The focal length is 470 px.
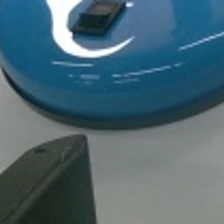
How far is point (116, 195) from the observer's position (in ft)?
0.549

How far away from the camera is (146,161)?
17.4 cm

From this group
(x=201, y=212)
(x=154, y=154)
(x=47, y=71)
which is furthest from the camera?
(x=47, y=71)

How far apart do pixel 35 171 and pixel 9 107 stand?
0.442 ft

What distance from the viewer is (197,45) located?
0.581 feet

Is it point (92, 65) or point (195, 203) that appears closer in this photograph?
point (195, 203)

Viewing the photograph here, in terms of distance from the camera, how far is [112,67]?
183 millimetres

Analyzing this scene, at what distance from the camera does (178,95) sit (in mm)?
178

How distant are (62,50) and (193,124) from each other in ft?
0.195

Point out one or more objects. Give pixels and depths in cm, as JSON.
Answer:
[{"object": "small black switch", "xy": [101, 13], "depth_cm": 19.7}]

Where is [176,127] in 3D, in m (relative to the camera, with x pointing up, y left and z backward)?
(-0.006, -0.025, -0.180)

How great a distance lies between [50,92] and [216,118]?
0.066m

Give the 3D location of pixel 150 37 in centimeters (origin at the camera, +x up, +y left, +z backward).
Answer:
(2.9, -1.6, -18.6)

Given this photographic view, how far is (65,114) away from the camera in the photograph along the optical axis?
19.9 cm

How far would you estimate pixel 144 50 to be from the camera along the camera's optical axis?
0.182 metres

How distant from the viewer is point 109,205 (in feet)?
0.542

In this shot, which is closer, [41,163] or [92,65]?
[41,163]

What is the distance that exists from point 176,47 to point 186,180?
0.051 metres
